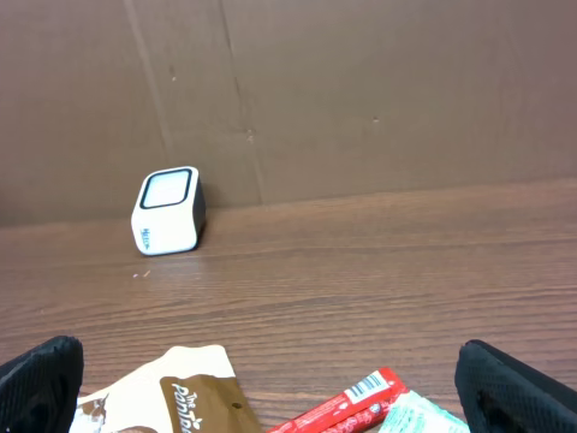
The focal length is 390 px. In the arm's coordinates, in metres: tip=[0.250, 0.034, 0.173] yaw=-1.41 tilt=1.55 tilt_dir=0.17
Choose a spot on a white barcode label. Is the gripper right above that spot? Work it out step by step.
White barcode label: at (373, 385)
Going straight down, the gripper lands: below the picture
Gap right in the picture ≈ 0.044 m
Gap up in the picture ≈ 0.136 m
Picture right, in the arm's axes = (cos(yaw), sin(yaw)) = (cos(-1.41), sin(-1.41)) = (0.160, -0.987)
Picture up, in the arm's axes = (-sin(yaw), cos(yaw)) = (0.987, 0.160)
Move = gap right · picture right + gap up · picture up = 0.044 · (0.160, -0.987) + 0.136 · (0.987, 0.160) = (0.141, -0.022) m
New position = tip + move = (0.250, 0.034) + (0.141, -0.022) = (0.391, 0.012) m
Distance to move = √(0.141² + (-0.022)²) = 0.143 m
Lined up (within 0.02 m)? 0.143 ≥ 0.02, so no
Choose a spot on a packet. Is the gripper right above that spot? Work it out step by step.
Packet: at (180, 395)
Going straight down, the gripper lands: below the picture
Gap right in the picture ≈ -0.097 m
Gap up in the picture ≈ 0.128 m
Picture right, in the arm's axes = (cos(yaw), sin(yaw)) = (cos(-1.41), sin(-1.41)) = (0.160, -0.987)
Picture up, in the arm's axes = (-sin(yaw), cos(yaw)) = (0.987, 0.160)
Move = gap right · picture right + gap up · picture up = -0.097 · (0.160, -0.987) + 0.128 · (0.987, 0.160) = (0.111, 0.116) m
New position = tip + move = (0.250, 0.034) + (0.111, 0.116) = (0.361, 0.150) m
Distance to move = √(0.111² + 0.116²) = 0.161 m
Lined up (within 0.02 m)? 0.161 ≥ 0.02, so no
